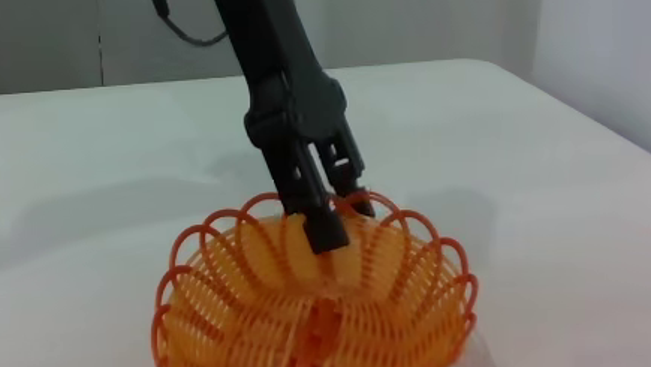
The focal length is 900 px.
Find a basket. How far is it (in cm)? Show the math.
Location: (294, 354)
Opposite edges: (151, 328), (472, 328)
Size in pixels = 472 − 151 = 321 px
Physical size ≈ 14.4 cm
Distance from the camera = focal length × physical size ÷ size in pixels = 900 × 14.4 ÷ 321 = 40.4 cm
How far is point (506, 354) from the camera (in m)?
0.453
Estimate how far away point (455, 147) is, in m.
0.687
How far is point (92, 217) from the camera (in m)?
0.571
